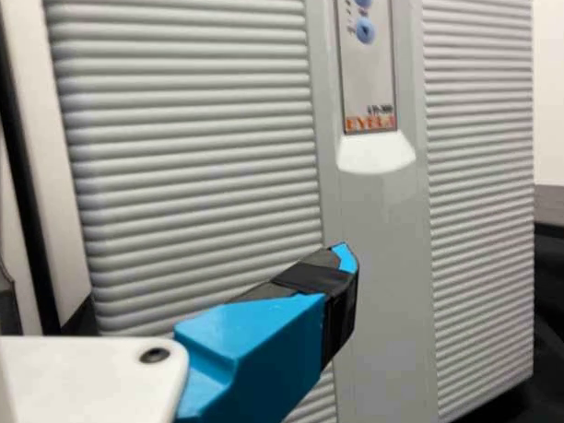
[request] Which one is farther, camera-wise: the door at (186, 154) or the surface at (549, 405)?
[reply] The surface at (549, 405).
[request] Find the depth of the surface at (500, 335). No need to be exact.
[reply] 32 cm.
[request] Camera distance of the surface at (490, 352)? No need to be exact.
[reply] 32 cm.
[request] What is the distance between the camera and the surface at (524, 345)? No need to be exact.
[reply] 34 cm.
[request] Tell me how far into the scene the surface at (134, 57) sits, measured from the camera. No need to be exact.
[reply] 19 cm.
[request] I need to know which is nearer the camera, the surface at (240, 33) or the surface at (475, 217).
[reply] The surface at (240, 33).
